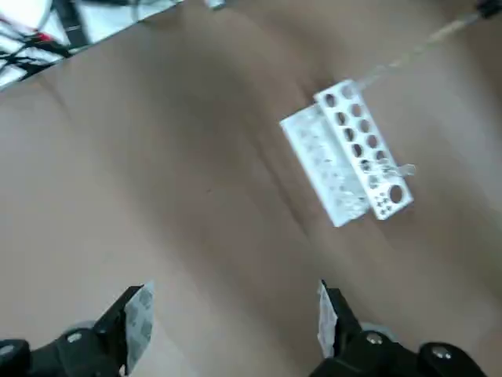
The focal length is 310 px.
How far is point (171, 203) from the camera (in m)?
0.501
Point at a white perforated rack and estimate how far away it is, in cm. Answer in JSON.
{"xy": [347, 129], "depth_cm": 53.3}
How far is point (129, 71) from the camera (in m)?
0.503
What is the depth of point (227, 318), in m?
0.507
